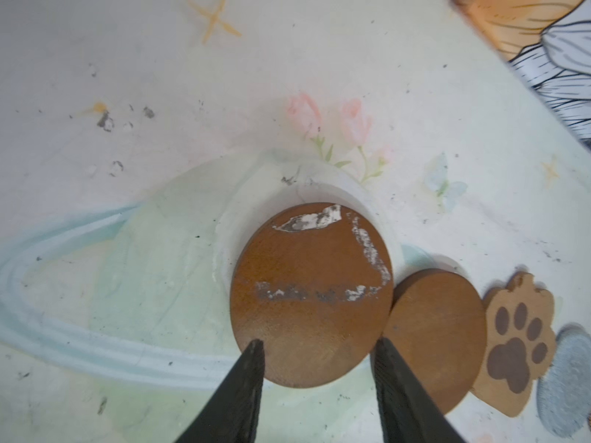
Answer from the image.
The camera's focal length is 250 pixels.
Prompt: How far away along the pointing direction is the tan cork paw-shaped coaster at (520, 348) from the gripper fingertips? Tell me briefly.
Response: Roughly 9.7 centimeters ahead of the tips.

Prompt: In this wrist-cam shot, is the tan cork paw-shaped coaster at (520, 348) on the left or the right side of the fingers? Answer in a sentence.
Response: That's right.

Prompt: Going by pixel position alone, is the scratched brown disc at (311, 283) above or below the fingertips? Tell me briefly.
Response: In the shot, the scratched brown disc at (311, 283) is above the fingertips.

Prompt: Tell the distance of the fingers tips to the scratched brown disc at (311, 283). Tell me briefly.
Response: About 6.2 centimeters straight-line.

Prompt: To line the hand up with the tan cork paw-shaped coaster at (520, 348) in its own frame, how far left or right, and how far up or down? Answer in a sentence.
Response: Move the gripper 19.5 centimeters to the right and 12.9 centimeters down.

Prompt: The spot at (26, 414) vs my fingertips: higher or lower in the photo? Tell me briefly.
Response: The spot at (26, 414) is lower in the photo.

